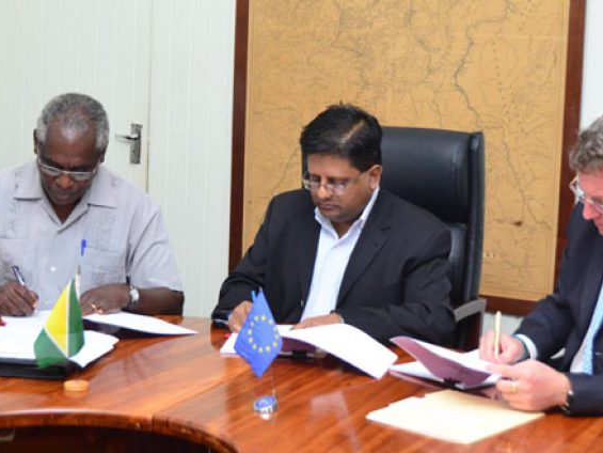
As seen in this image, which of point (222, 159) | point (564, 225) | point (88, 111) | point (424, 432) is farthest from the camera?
point (222, 159)

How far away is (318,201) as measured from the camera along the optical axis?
2957 millimetres

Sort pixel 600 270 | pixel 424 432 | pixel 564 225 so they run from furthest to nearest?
1. pixel 564 225
2. pixel 600 270
3. pixel 424 432

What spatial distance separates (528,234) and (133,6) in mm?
2029

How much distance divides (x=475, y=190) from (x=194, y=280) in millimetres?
1964

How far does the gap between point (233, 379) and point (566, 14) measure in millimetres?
2077

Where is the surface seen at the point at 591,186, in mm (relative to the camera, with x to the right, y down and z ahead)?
(618, -85, 2360)

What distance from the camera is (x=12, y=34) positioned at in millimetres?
5188

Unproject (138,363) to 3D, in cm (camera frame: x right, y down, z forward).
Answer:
(-37, 31, 251)

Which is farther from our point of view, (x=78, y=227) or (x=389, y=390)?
(x=78, y=227)

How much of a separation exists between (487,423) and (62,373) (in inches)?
35.8

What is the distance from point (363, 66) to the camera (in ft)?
14.0

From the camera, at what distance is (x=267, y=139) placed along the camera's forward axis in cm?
454

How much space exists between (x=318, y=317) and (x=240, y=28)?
2.14 m

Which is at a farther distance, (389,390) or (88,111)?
(88,111)

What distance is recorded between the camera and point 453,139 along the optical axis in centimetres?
317

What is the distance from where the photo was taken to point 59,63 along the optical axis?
16.7 feet

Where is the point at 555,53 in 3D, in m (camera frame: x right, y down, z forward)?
(0.89, -0.60, 3.87)

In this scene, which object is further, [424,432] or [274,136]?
[274,136]

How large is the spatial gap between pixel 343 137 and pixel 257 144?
66.8 inches

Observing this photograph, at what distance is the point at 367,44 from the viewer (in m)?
4.24

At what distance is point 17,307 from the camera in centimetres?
283

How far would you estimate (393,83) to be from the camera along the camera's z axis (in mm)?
4192
